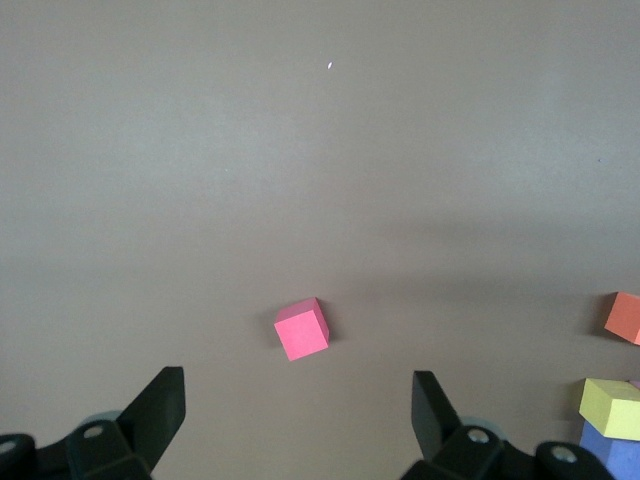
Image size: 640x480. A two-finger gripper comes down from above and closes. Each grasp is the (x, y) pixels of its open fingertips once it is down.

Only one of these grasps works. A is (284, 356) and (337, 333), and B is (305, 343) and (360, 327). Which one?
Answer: A

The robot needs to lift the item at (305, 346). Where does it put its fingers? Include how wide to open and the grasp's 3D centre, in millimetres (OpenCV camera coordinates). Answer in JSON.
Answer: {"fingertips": [[277, 311], [331, 340]], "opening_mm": 90, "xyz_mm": [-28, 119, 567]}

